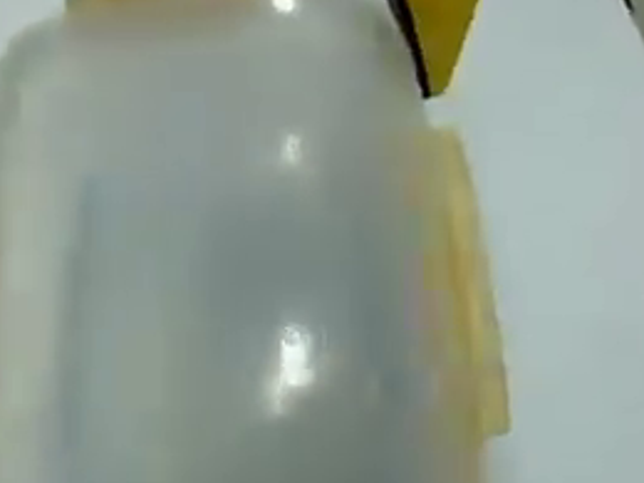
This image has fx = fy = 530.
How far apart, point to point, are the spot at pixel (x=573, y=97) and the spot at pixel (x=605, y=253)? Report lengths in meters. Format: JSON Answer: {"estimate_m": 0.069}
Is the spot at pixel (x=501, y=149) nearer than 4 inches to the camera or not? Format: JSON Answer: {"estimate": false}
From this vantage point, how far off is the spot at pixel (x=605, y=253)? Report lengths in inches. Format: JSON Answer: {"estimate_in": 7.0}
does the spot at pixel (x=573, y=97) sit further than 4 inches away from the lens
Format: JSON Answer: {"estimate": true}
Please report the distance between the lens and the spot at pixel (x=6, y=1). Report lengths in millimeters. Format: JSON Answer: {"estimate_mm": 225}
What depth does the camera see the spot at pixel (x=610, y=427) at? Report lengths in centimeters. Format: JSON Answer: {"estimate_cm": 15.6}
